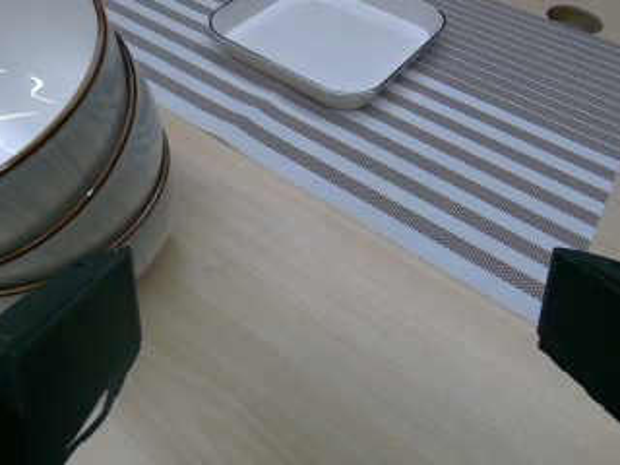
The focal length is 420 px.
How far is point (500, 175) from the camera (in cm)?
26.9
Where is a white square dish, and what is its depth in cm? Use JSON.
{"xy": [332, 45], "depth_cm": 33.8}
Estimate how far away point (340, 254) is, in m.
0.231
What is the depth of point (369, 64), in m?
0.326
